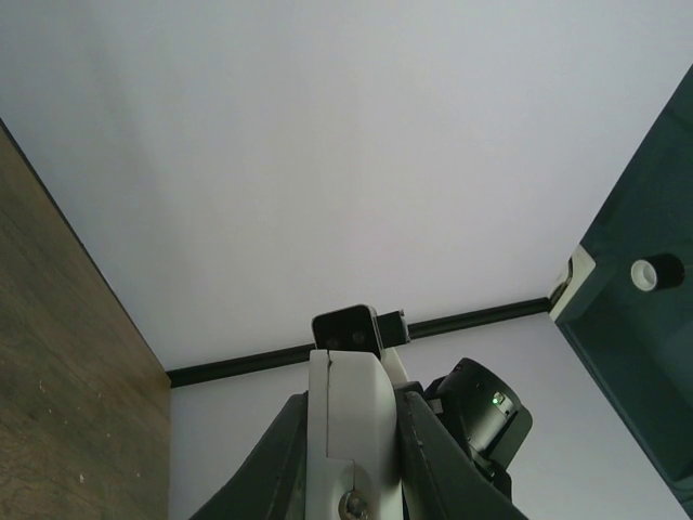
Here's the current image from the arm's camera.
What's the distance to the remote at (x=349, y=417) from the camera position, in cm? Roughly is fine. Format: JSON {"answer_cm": 8}
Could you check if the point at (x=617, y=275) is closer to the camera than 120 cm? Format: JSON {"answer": false}
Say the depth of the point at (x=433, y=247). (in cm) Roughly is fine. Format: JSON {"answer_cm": 84}
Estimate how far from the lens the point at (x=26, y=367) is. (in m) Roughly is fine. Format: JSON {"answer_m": 0.40}
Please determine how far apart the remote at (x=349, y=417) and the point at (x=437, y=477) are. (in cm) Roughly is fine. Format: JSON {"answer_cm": 2}
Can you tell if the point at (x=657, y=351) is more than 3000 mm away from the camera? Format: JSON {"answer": false}
